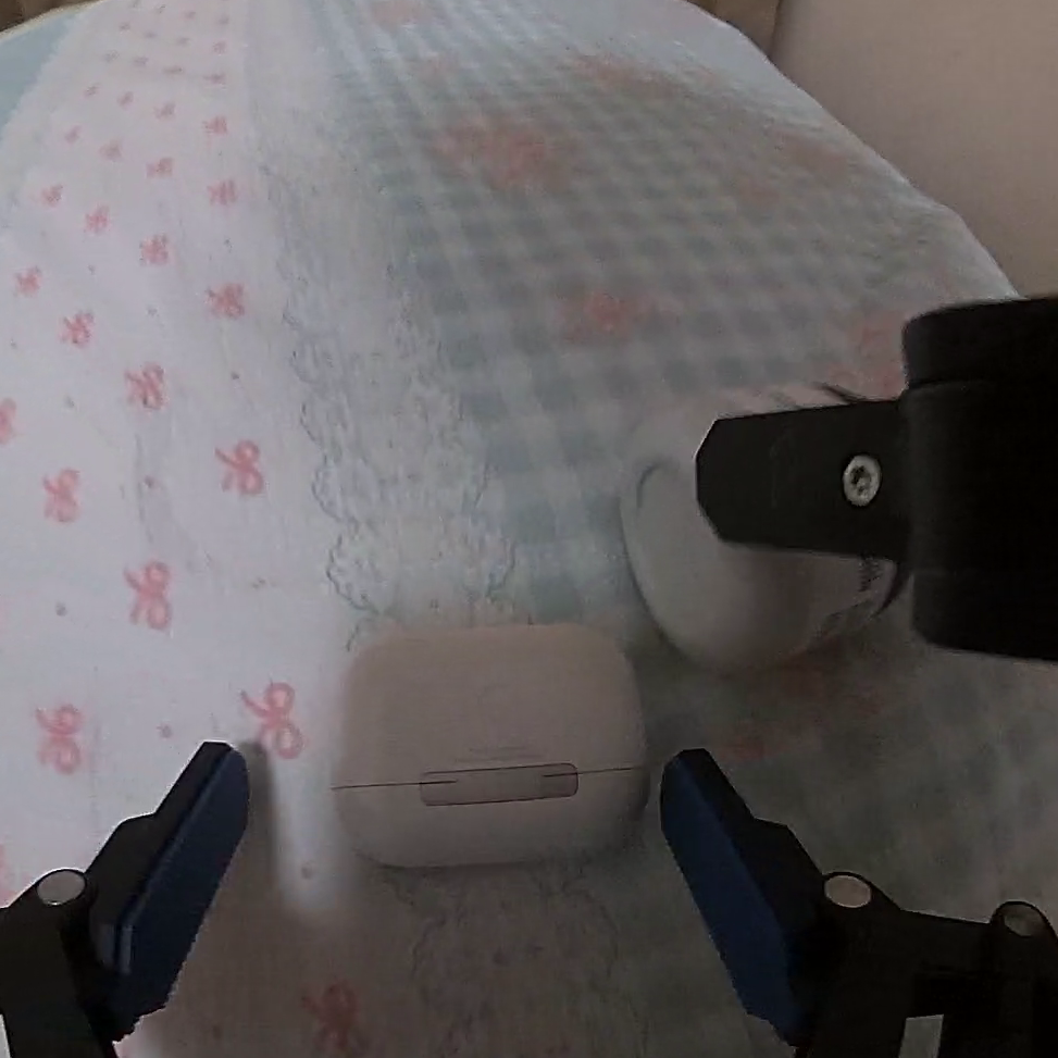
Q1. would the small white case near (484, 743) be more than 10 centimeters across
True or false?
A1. False

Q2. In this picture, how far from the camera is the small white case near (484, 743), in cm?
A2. It's 11 centimeters away.

